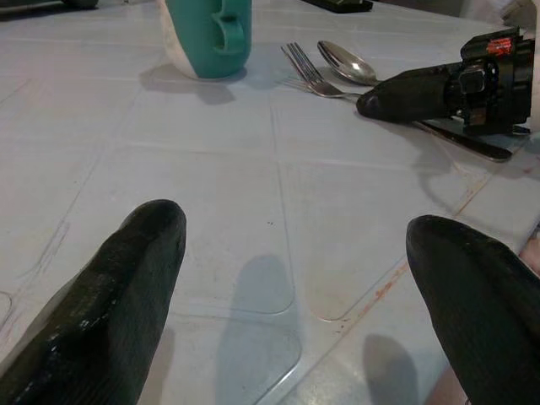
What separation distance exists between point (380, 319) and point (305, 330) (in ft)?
0.102

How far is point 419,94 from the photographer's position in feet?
0.741

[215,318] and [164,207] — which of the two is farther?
[215,318]

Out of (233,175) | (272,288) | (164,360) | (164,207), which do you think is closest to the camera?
(164,207)

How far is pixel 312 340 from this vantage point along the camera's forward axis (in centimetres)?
12.7

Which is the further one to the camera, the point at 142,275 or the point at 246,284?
the point at 246,284

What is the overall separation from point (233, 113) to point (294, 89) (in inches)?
2.70

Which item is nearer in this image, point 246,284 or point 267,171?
point 246,284

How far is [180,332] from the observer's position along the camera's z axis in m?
0.127

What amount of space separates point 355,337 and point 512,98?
16.7 centimetres

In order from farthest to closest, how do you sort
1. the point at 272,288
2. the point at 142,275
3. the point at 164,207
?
1. the point at 272,288
2. the point at 164,207
3. the point at 142,275

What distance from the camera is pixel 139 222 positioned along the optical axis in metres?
0.080

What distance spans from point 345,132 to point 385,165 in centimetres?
4.4

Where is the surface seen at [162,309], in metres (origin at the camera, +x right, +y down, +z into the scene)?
(-0.027, 0.026, 0.083)

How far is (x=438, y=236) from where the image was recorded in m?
0.086

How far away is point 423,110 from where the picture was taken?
0.755ft

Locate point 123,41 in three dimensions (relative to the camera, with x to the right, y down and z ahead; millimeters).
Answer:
(-172, -187, 389)

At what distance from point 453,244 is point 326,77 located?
269mm

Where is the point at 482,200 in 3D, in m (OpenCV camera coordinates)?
(0.119, -0.002, 0.193)

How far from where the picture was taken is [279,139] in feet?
0.762

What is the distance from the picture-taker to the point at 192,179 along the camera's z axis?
0.197m

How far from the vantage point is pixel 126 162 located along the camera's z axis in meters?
0.208

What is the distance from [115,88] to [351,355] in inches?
11.09
